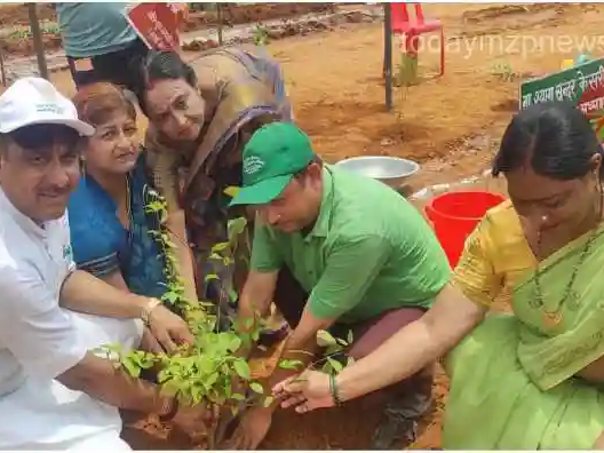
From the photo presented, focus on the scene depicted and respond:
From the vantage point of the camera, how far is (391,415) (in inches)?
107

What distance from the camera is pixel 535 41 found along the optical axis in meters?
8.93

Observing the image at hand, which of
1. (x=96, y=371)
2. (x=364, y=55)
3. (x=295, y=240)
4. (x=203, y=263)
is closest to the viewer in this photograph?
(x=96, y=371)

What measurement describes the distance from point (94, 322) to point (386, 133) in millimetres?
3899

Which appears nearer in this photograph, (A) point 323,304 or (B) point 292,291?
(A) point 323,304

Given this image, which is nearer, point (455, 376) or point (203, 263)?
point (455, 376)

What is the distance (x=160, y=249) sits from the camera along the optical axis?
2885mm

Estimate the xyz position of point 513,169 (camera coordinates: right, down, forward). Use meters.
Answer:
(0.45, -0.12, 1.87)

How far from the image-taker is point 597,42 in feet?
28.8

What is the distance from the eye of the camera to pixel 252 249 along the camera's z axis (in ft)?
9.43

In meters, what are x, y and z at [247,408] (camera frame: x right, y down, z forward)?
(-0.16, 0.53, 2.59)

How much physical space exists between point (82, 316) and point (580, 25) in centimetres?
853

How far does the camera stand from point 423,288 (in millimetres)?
2658

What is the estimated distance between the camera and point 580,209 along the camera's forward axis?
6.31 feet

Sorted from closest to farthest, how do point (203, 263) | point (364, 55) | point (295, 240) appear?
point (295, 240), point (203, 263), point (364, 55)

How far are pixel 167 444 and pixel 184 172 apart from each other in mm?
878

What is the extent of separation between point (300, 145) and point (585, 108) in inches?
71.2

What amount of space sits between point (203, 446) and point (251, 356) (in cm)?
40

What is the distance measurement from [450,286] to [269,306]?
2.43ft

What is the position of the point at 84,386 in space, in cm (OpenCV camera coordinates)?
(-54, 40, 221)

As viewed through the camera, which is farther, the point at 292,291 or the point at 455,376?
the point at 292,291

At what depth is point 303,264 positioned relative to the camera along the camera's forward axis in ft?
8.70

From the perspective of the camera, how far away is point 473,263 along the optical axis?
224 cm
